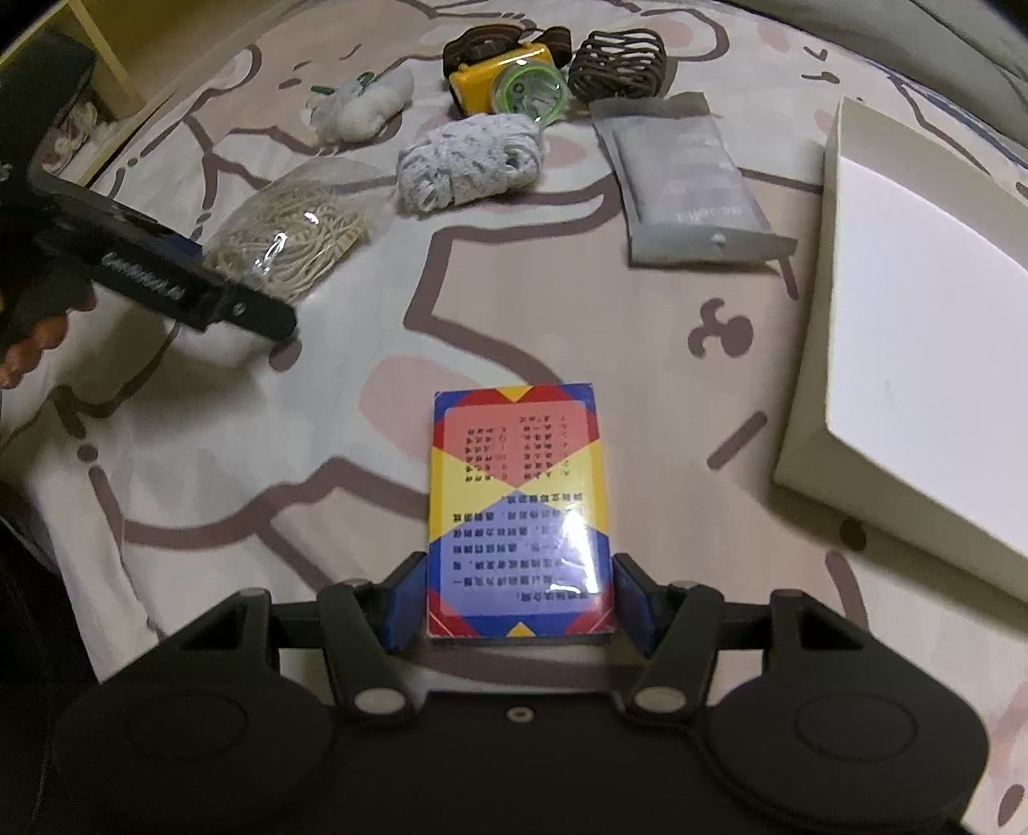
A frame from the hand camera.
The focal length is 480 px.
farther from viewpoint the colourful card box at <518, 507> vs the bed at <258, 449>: bed
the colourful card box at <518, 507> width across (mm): 54
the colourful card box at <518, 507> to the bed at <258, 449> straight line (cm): 13
